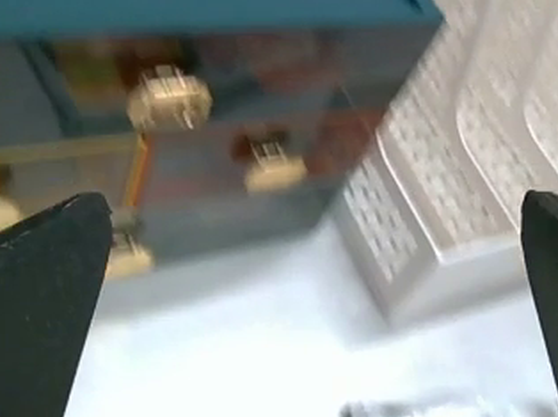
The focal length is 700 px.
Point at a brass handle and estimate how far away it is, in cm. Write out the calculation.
Pixel: (167, 98)
Edges: (129, 101), (211, 95)
Size in the image = sqrt((211 - 129)^2 + (101 - 95)^2) = 82 px
Physical size: about 3.9 cm
Distance = focal length * physical size / size in the image = 700 * 3.9 / 82 = 33.3 cm
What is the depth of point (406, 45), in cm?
40.6
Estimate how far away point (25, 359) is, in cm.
11.0
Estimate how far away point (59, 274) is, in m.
0.123
